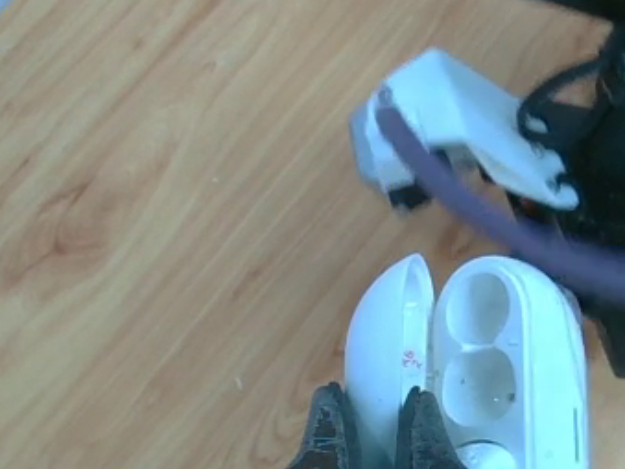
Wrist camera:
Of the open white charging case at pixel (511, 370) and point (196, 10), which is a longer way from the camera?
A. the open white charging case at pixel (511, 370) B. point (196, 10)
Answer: B
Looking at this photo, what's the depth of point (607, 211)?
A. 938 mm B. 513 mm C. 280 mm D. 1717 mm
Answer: C
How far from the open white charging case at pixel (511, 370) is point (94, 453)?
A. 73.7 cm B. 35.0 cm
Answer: B
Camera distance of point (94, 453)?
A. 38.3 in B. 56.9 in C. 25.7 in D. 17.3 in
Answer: D
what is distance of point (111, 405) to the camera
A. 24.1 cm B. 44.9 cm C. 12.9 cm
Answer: B
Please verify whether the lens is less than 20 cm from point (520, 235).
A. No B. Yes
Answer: A
